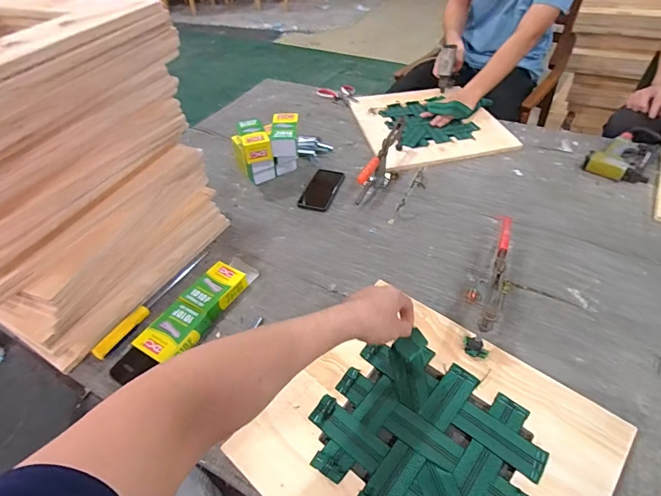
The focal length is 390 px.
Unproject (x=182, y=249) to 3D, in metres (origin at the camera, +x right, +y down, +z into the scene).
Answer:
(-0.312, 0.004, 0.826)

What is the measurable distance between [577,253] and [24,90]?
38.15 inches

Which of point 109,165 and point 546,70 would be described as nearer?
point 109,165

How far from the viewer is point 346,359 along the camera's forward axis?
0.651m

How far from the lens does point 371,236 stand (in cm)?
88.6

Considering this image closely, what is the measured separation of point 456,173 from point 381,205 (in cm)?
23.6

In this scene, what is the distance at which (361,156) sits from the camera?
113.1cm

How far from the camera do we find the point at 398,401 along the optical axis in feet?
1.943

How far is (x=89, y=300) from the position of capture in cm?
66.9

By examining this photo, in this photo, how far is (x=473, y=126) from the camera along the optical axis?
1.183 metres

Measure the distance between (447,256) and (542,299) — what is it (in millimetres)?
191

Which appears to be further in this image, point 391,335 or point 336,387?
point 336,387

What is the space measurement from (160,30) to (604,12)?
75.47 inches

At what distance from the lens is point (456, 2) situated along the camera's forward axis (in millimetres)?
1418

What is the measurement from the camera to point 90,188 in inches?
24.74

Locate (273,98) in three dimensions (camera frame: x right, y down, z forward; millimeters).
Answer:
(-211, -552, 1457)

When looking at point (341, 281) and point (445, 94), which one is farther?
point (445, 94)

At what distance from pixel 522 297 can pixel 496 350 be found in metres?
0.147

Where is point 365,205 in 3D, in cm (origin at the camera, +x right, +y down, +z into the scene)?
(8.6, -10.4, 96.6)

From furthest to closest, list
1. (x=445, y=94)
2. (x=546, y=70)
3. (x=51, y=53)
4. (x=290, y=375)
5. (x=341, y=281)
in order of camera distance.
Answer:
(x=546, y=70)
(x=445, y=94)
(x=341, y=281)
(x=51, y=53)
(x=290, y=375)

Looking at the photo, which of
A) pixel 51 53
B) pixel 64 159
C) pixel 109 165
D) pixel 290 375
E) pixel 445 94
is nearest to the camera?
pixel 290 375

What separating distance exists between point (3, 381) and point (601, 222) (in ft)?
5.704

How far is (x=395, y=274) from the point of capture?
31.99 inches
